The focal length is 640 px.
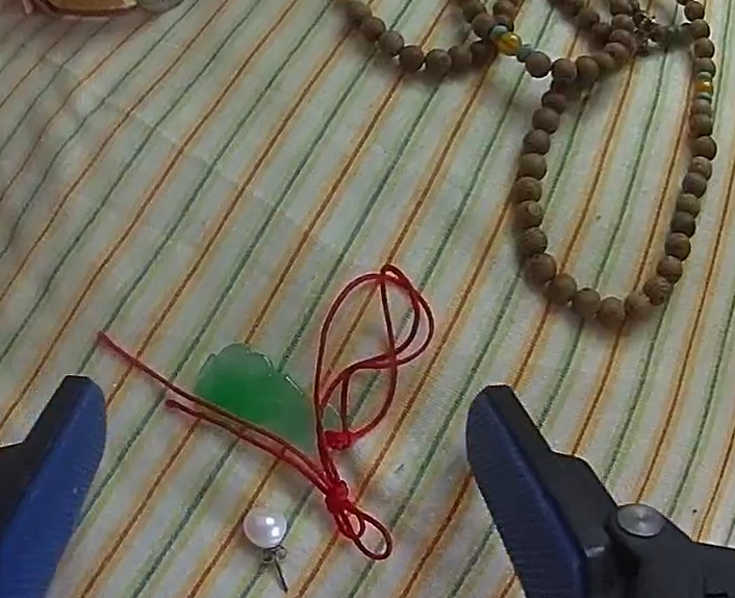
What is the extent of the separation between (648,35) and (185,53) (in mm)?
133

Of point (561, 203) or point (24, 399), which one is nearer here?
point (24, 399)

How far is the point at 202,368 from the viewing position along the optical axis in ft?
0.433

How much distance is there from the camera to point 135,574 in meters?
0.118

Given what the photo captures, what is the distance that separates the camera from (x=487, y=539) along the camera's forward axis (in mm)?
125

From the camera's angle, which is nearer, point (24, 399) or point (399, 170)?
point (24, 399)

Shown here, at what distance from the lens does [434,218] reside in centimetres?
14.5

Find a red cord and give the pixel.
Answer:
(357, 358)

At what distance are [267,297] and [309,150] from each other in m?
0.037

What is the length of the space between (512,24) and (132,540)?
0.158 meters

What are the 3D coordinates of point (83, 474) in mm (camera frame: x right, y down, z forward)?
(-46, 30, 96)

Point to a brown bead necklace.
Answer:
(586, 77)

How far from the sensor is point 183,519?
0.402ft

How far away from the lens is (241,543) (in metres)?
0.122

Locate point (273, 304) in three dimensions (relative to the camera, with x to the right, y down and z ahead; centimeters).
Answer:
(-2.0, 0.1, 13.7)

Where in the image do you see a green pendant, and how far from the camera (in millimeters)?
(253, 395), 131 millimeters

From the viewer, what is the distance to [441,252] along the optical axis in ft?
0.467

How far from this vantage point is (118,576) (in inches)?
4.62

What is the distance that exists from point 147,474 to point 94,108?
0.093 meters

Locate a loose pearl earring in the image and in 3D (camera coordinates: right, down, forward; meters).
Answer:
(263, 530), at (-0.019, 0.046, 0.120)

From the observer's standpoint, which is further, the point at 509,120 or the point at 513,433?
the point at 509,120
